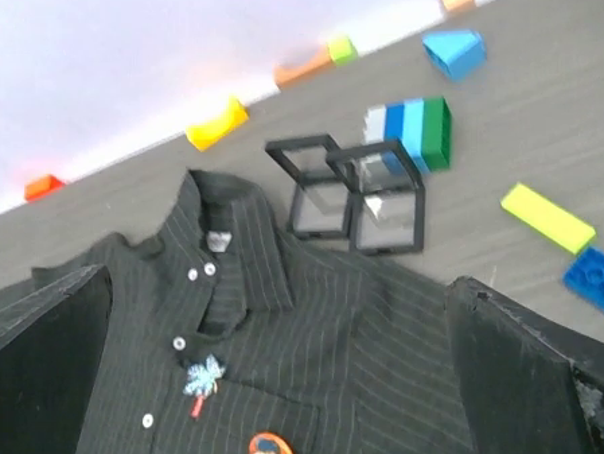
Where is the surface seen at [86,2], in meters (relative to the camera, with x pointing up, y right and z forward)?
(0.243, -0.233, 0.616)

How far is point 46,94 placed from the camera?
717mm

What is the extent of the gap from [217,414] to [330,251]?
18.1cm

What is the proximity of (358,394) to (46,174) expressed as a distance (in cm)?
59.0

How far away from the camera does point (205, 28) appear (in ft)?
2.165

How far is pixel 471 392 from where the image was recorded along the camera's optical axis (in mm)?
130

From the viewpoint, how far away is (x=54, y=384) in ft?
0.375

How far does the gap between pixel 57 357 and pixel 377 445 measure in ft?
1.302

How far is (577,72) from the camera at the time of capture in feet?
1.785

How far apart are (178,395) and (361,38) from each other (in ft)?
1.472

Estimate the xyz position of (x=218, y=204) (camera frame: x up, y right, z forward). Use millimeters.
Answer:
(26, -95, 658)

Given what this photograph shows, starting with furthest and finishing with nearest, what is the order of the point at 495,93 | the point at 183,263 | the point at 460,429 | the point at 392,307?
1. the point at 183,263
2. the point at 495,93
3. the point at 392,307
4. the point at 460,429

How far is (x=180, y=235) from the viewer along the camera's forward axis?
0.671 metres

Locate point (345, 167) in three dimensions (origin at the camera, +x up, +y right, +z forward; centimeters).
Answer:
(5.6, 4.0, 54.6)

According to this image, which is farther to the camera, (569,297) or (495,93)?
(495,93)

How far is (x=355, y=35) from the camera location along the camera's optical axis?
68.9 centimetres

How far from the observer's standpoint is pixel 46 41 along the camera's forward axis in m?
0.652

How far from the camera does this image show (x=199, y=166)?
71.9 centimetres

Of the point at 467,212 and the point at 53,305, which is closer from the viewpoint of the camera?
the point at 53,305

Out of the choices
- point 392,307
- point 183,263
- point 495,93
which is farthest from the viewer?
point 183,263

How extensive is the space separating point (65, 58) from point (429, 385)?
1.782 ft

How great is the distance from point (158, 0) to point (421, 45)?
294 mm

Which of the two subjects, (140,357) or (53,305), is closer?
(53,305)
